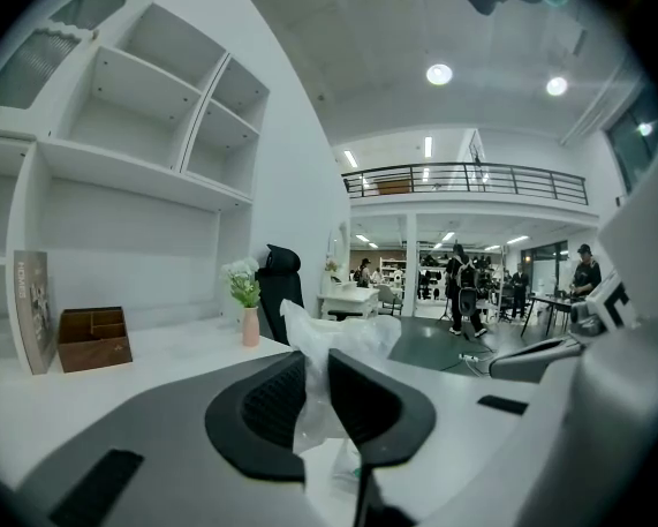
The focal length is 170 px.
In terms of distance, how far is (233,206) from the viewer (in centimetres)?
61.6

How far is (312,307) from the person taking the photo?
1.457 metres

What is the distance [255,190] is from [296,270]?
62.3 cm

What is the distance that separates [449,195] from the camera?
298.0cm

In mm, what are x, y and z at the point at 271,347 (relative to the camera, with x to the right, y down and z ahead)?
(-179, 266, 494)

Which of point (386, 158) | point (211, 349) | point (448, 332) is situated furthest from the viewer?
point (386, 158)

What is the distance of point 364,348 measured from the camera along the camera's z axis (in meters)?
0.112

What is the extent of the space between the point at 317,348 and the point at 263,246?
87.3 centimetres

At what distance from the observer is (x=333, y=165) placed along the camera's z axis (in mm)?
1798

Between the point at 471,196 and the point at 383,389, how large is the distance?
13.567ft

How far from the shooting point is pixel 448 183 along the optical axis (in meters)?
3.169

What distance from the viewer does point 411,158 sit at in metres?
4.345

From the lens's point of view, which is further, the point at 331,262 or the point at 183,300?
the point at 331,262

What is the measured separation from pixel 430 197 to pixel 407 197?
464 mm

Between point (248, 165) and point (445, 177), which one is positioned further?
point (445, 177)

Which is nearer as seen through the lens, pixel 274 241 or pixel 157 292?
pixel 157 292

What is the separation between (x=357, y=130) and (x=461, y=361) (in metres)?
4.927

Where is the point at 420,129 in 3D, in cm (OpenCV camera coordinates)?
(214.3, -308.6, 323.8)

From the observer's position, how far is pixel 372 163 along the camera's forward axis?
484.9cm

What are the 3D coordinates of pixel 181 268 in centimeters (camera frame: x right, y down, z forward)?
(-57.1, 1.5, 54.2)

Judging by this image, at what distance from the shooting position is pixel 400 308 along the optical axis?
3605 mm

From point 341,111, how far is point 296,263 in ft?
15.226

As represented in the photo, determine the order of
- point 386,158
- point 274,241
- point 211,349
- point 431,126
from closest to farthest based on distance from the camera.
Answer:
point 211,349
point 274,241
point 431,126
point 386,158
